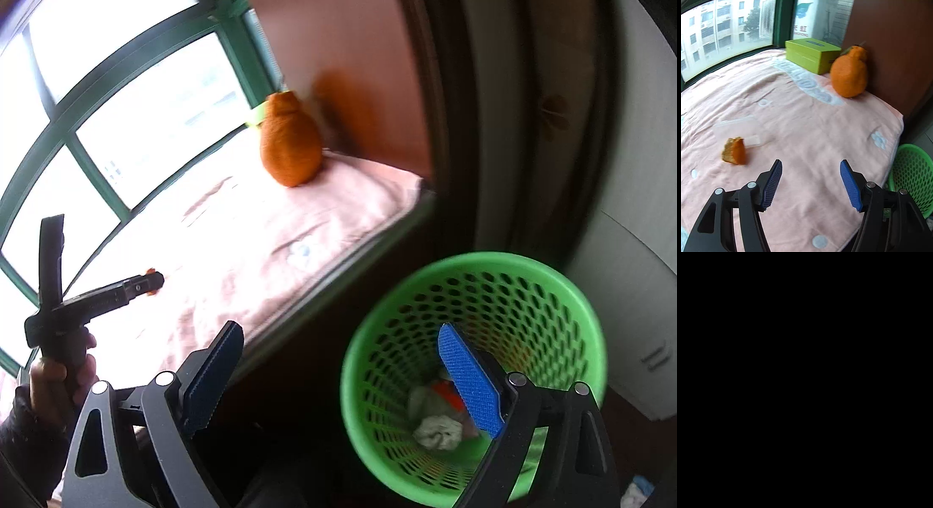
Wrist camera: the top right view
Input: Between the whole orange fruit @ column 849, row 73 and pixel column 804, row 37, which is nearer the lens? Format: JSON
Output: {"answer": "whole orange fruit @ column 849, row 73"}
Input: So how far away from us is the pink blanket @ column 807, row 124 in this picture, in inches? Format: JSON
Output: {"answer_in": 9.5}
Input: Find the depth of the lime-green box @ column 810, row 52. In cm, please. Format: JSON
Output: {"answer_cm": 34.4}
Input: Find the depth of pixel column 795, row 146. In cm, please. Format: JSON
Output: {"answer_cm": 20.8}
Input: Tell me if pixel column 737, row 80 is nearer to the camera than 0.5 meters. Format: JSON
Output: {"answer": true}
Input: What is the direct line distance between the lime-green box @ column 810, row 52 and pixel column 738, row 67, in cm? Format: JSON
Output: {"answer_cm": 31.5}
